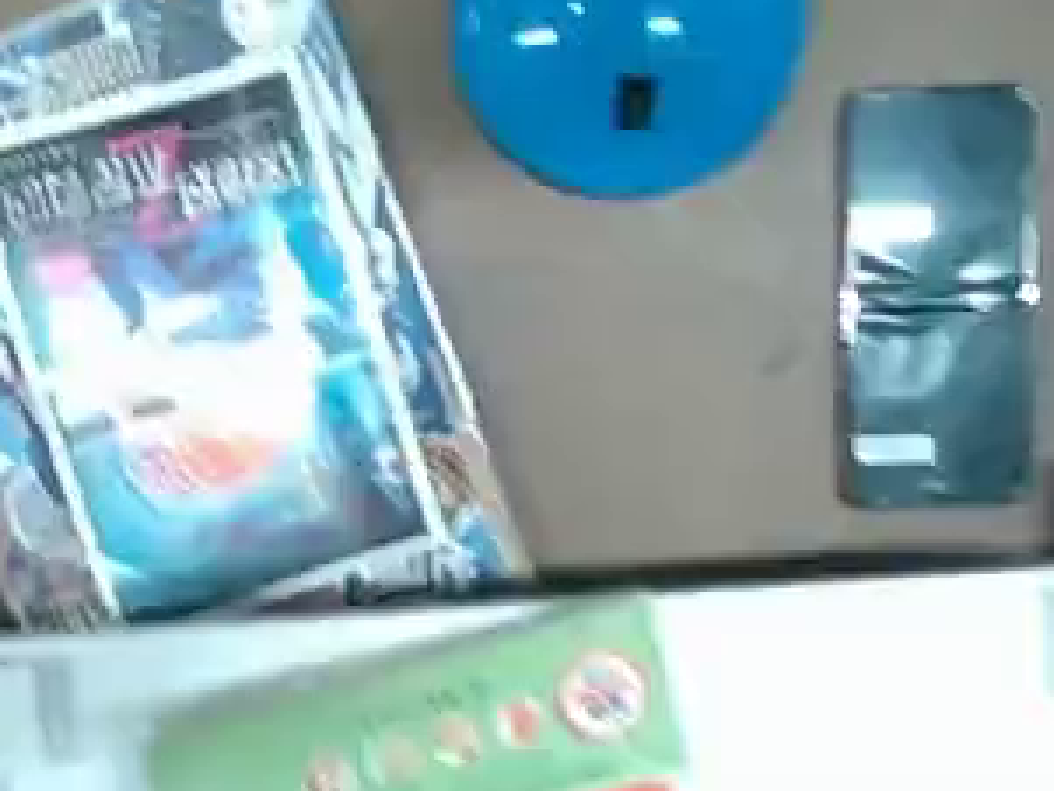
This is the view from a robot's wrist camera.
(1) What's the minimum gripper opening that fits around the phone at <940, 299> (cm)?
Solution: 7.9 cm
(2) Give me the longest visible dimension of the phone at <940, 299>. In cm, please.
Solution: 16.6 cm
